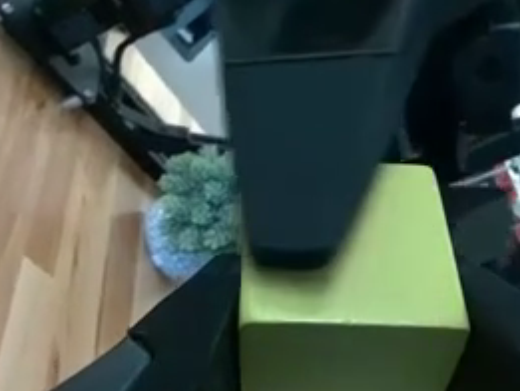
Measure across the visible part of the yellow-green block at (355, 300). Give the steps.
Real span ≈ 2.9 cm
Edge pixels: (242, 300), (463, 300)
Span in the image = 463 − 242 = 221 px
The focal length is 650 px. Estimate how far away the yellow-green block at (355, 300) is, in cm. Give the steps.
Depth = focal length × real span ÷ span in the image = 650 × 2.9 ÷ 221 = 8.5 cm
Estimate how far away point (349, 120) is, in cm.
10.2
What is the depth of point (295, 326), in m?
0.082
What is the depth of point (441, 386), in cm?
8.9
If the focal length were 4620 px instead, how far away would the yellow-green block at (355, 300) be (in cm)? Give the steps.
Depth = focal length × real span ÷ span in the image = 4620 × 2.9 ÷ 221 = 60.6 cm
